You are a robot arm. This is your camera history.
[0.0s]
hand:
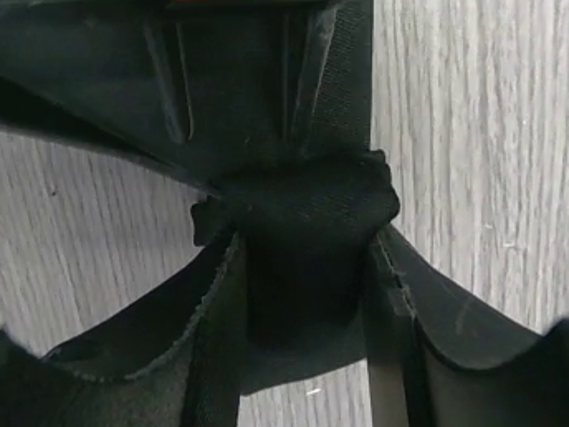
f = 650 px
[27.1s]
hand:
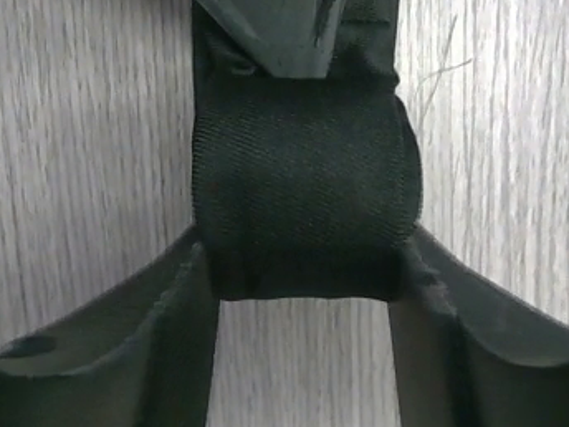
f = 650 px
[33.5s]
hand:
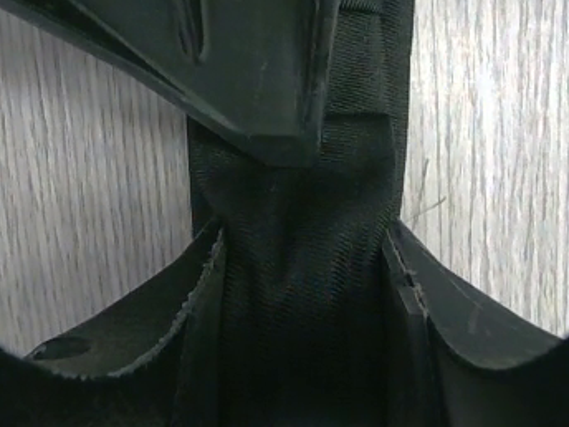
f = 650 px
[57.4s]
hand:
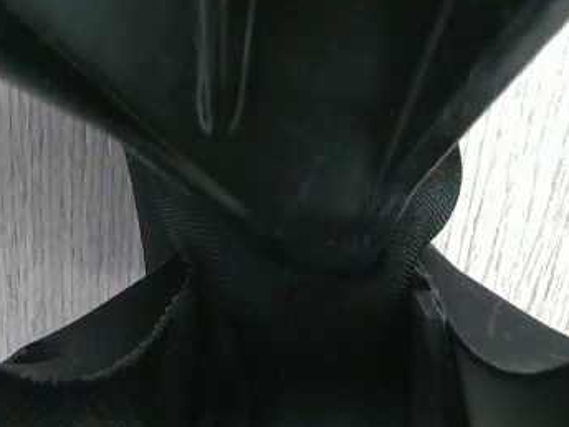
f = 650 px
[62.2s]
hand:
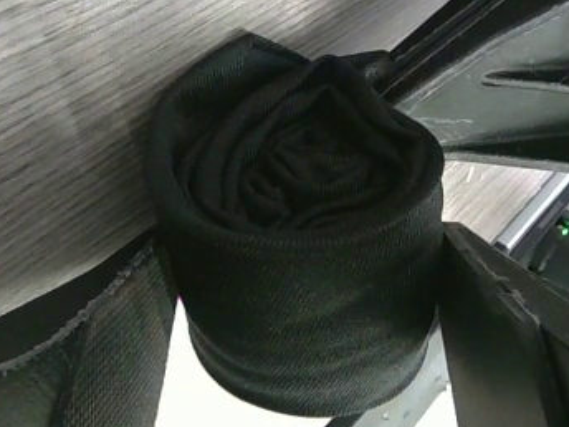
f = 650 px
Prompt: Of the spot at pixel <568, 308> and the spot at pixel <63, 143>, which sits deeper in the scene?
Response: the spot at pixel <63, 143>

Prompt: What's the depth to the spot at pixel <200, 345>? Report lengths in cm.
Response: 14.1cm

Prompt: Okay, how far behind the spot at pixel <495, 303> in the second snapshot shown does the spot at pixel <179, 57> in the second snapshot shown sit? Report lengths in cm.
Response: 6.2cm

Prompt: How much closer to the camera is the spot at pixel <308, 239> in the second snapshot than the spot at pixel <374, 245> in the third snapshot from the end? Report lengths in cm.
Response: 3.0cm

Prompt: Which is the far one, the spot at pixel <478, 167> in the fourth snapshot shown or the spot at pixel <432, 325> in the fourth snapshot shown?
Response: the spot at pixel <478, 167> in the fourth snapshot shown

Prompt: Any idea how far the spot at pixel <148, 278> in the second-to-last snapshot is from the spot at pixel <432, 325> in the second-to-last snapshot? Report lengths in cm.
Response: 4.6cm

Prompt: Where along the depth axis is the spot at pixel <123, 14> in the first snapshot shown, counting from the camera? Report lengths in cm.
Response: 8.1cm

